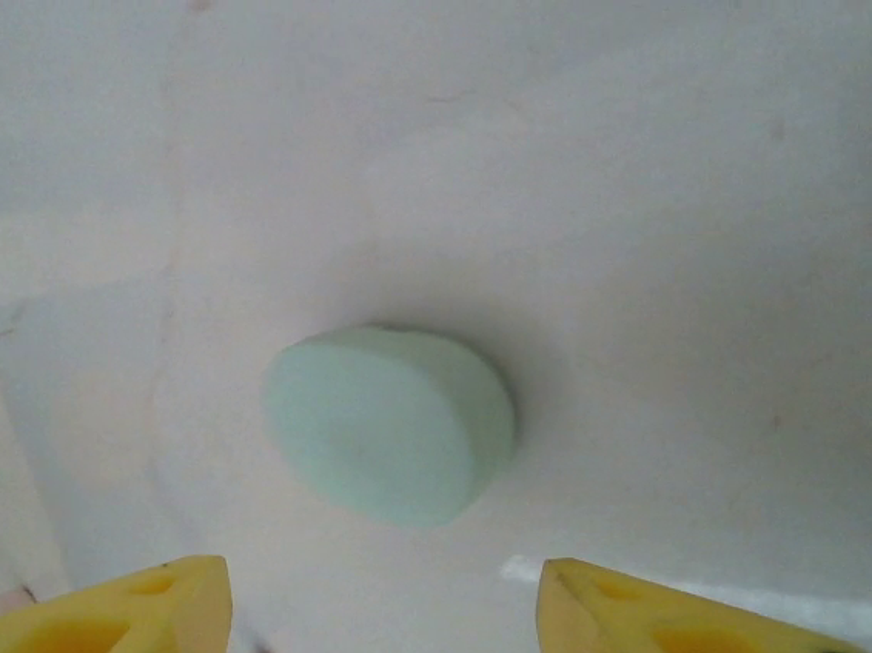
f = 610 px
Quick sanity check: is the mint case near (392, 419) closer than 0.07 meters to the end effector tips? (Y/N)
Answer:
Y
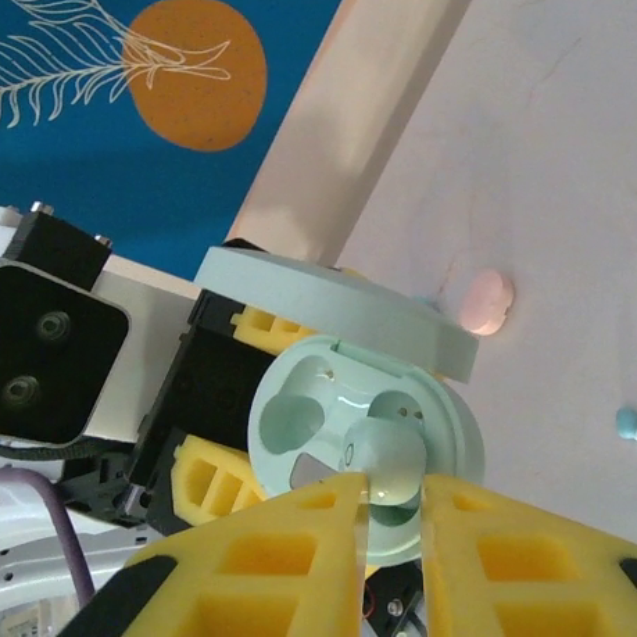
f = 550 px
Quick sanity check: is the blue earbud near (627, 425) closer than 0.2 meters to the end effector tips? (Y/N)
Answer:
N
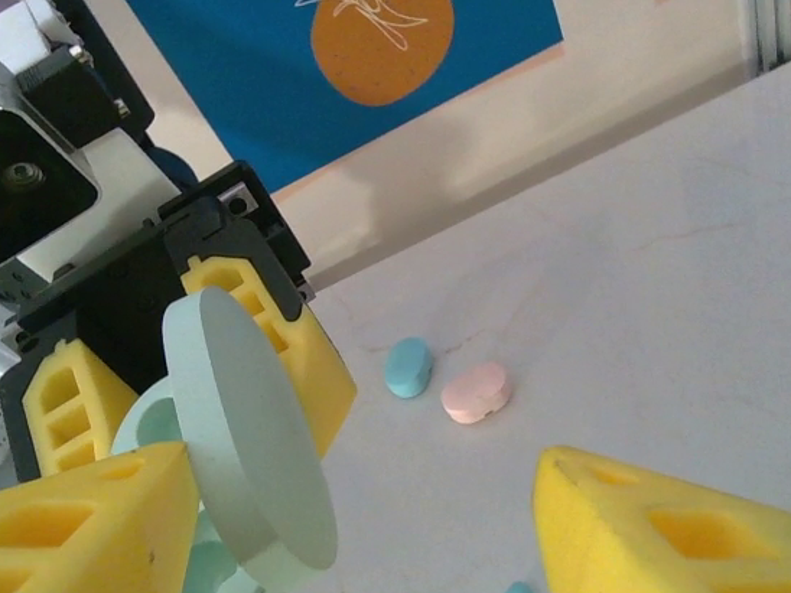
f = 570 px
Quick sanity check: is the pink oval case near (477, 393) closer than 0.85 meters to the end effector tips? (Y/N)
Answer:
Y
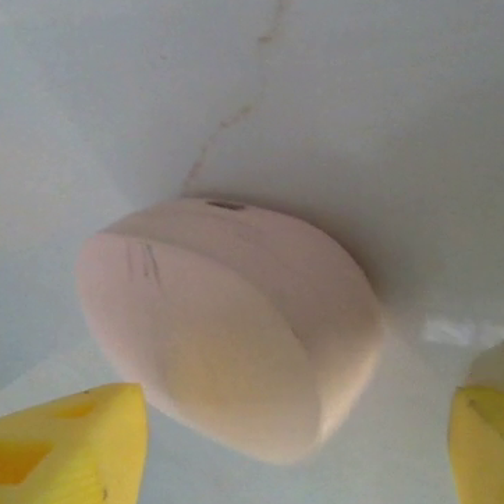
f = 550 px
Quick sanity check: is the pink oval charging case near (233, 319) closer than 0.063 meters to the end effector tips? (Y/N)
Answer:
Y
